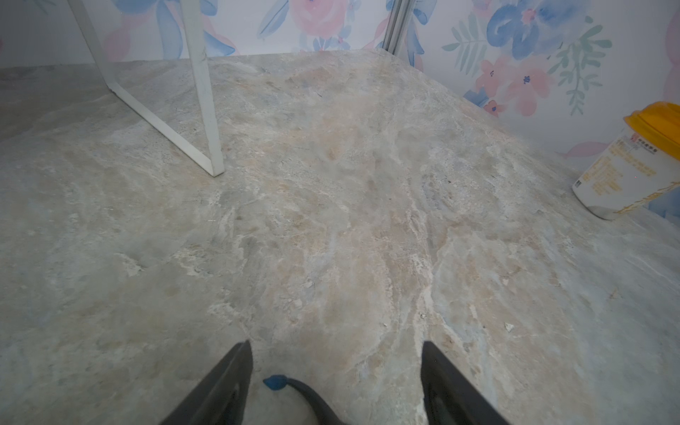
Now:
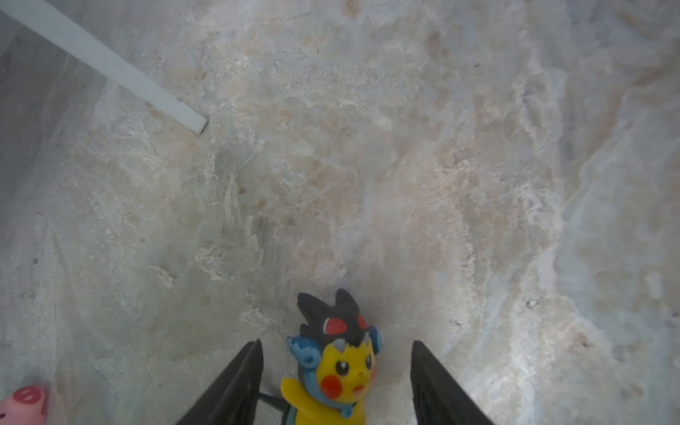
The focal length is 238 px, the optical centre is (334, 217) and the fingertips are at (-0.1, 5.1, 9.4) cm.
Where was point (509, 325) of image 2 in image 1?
[413, 328]
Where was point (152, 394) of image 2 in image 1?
[40, 392]
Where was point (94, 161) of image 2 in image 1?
[89, 162]
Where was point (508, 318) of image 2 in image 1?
[412, 324]
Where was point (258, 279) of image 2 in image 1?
[236, 280]
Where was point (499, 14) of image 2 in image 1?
[398, 184]
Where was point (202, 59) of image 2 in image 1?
[230, 141]
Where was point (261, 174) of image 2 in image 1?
[258, 212]
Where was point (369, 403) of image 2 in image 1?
[320, 388]
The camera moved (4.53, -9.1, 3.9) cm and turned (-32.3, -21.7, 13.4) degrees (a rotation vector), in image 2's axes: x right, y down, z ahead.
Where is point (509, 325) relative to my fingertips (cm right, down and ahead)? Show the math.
Match in image 1: (413, 328)
Lens distortion: small
Corrected for the turn = (413, 328) rotated by (32.3, 21.7, -13.4) degrees = (536, 158)
Disparity in y = 158 - 325 = -167 px
Pixels from centre = 158 - 217 = -59 px
Depth = (focal length * move down - pixels from centre * move ahead) / disparity = (238 * (-9.1) - (-59) * 3.9) / (-167) = (-2165.8 - (-230.1)) / (-167) = -1935.7 / (-167) = 11.6 cm
Right of the camera ~ 8.6 cm
Down from the camera ~ 4.9 cm
Offset = (right, down, depth) - fingertips = (8.6, 4.9, 11.6) - (-0.1, 5.1, 9.4) = (8.7, -0.2, 2.2) cm
Between the fingers? no
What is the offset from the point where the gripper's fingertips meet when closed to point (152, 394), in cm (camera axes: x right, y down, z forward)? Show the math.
Match in image 1: (40, 392)
Lens distortion: small
Corrected for the turn = (40, 392) rotated by (32.3, 21.7, -13.4) degrees = (246, 244)
Disparity in y = 244 - 394 = -150 px
Pixels from centre = 244 - 217 = 27 px
Depth = (focal length * move down - pixels from centre * move ahead) / disparity = (238 * (-9.1) - 27 * 3.9) / (-150) = (-2165.8 - 105.3) / (-150) = -2271.1 / (-150) = 15.1 cm
Right of the camera ~ -11.6 cm
Down from the camera ~ 10.5 cm
Offset = (right, down, depth) - fingertips = (-11.6, 10.5, 15.1) - (-0.1, 5.1, 9.4) = (-11.5, 5.4, 5.7) cm
Between the fingers? no
